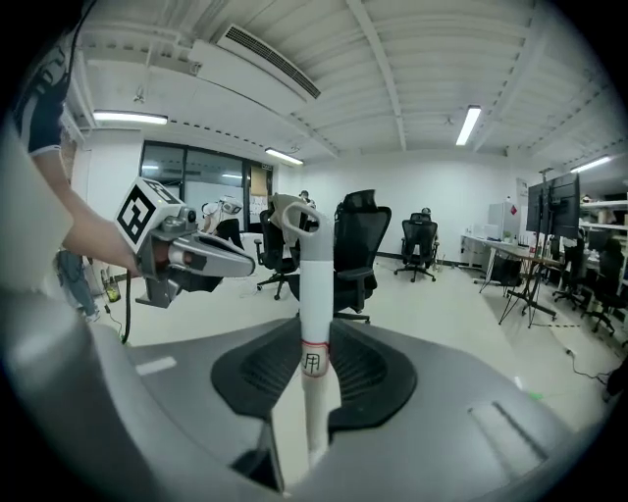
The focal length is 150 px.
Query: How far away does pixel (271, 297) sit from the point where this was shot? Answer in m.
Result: I'd estimate 1.63 metres.
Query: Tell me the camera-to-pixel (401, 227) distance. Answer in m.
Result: The camera is 3.24 metres from pixel (401, 227).
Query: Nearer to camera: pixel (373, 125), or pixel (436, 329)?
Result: It's pixel (436, 329).
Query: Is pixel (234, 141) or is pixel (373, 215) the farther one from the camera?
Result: That's pixel (234, 141).
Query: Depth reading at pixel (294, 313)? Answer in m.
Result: That's 1.36 metres.
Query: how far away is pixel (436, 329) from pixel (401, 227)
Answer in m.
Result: About 2.73 metres, straight-line.
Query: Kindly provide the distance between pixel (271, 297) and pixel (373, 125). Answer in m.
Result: They're about 3.52 metres apart.
